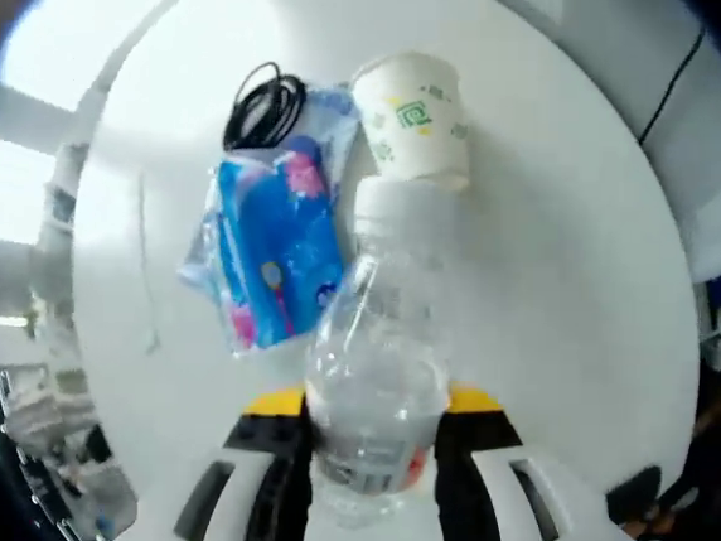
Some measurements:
Input: Taking depth into account, what's the distance between pixel <274, 228> and pixel <516, 378>? In cm, please. Number only.
Output: 19.6
Input: How far is pixel <183, 173> from me, looking through this camera? In cm, please. Number only.
Output: 26.8
Input: Depth of pixel <516, 378> from the viewer? In cm, please. Number only.
Output: 15.1
